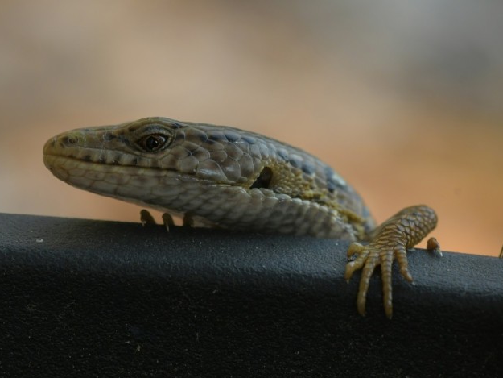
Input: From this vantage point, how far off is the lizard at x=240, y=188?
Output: 0.107 m
